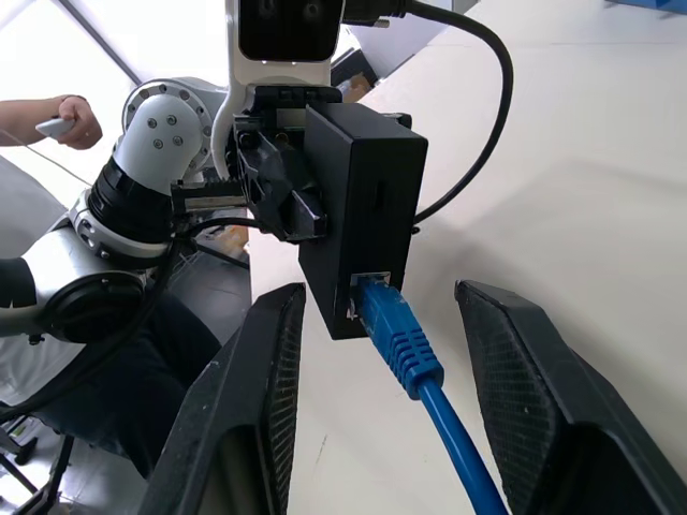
How much distance separates the camera from the surface at (607, 172)?
Options: 10.0 inches | 14.3 inches
10.0 inches
What depth would a depth sensor at the camera report for the surface at (558, 42)?
Options: 6.8 inches | 15.8 inches | 10.4 inches | 24.1 inches
15.8 inches
Need depth of the surface at (385, 288) from the camera.
Options: 7.7 inches | 12.9 inches | 4.6 inches | 21.7 inches
4.6 inches
Who's farther from the camera here, the surface at (468, 485) or the surface at (513, 270)?
Options: the surface at (513, 270) | the surface at (468, 485)
the surface at (513, 270)
Answer this for the image: the surface at (322, 180) closer to the camera than the surface at (176, 339)?
Options: Yes | No
Yes
What's the distance between the surface at (468, 485) and the surface at (513, 270)?
Options: 16.4 inches | 7.5 inches | 3.5 inches
7.5 inches
